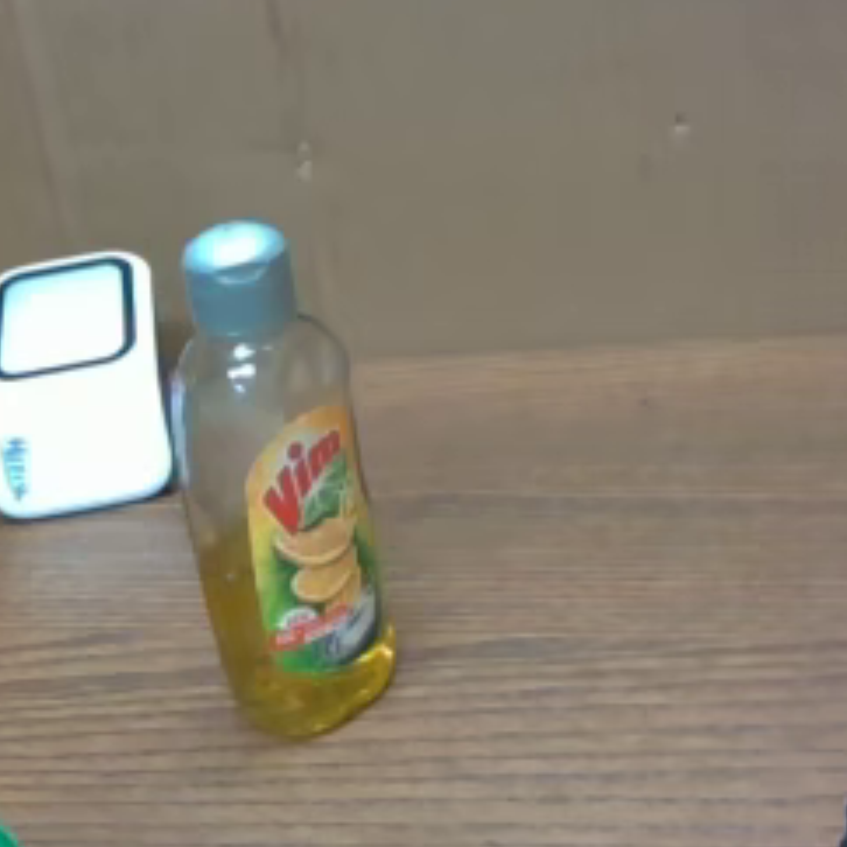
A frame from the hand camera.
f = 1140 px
the yellow bottle width	5.5 cm
